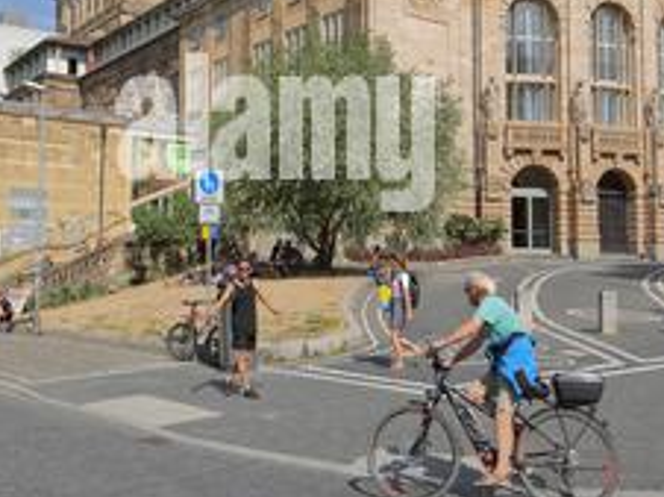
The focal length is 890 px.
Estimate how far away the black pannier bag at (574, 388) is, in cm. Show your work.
Edges: (552, 390), (604, 390)
Actual size ≈ 39.2 cm
Size in pixels = 604 − 552 = 52 px
Distance = focal length × actual size ÷ size in pixels = 890 × 39.2 ÷ 52 = 670.9 cm
